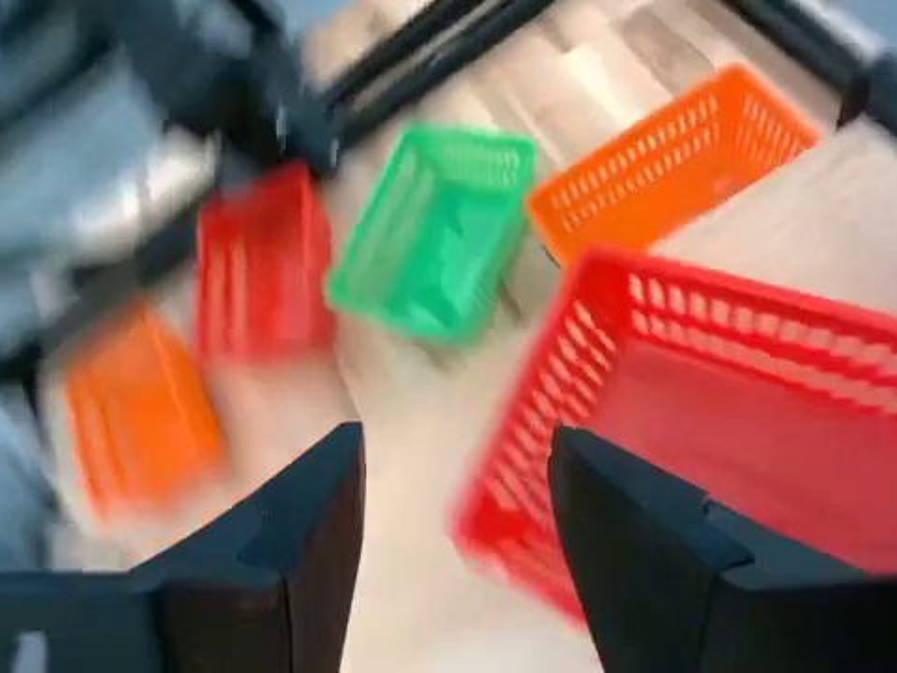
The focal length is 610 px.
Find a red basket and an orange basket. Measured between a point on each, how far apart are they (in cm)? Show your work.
Red basket: pixel (264, 316), depth ≈ 53.4 cm
Orange basket: pixel (724, 133), depth ≈ 40.1 cm
Difference across the image ≈ 35.7 cm
Depth difference = 53.4 - 40.1 = 13.3 cm
Straight-line distance = √(difference across the image² + depth difference²) = √(35.7² + 13.3²) = 38.1 cm
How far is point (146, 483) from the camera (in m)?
0.506
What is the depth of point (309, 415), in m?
0.491
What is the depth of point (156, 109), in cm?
45.2
